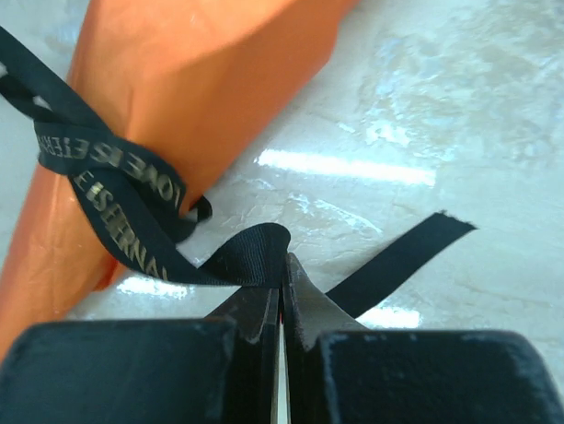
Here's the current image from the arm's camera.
**Question:** What distance separates the point at <120, 40> from the camera, in cm? Just the number.
**Answer:** 18.0

**Question:** Report the depth value at the point at <156, 127>. In cm, please. Just the number.
**Answer:** 17.9

**Question:** Looking at this photo, what's the depth of the point at <431, 153>, in cm? Just the number.
**Answer:** 25.3

**Question:** How far from the camera would you say the point at <277, 314> is, in cm? Just the number.
**Answer:** 9.0

**Question:** Let me know the depth of the point at <462, 95>. In cm, please. Just the number.
**Answer:** 25.2

**Question:** If I drew a straight line from the point at <120, 40> to the point at <431, 153>, how long would it be, in cm? Just the number.
**Answer:** 20.4

**Question:** If you stretched a string from the point at <143, 302> straight to the point at <277, 314>, how long would it be, in cm? Just the number.
**Answer:** 19.5

**Question:** What's the distance from my viewpoint to the point at <543, 237>, in cm? Just the number.
**Answer:** 25.2

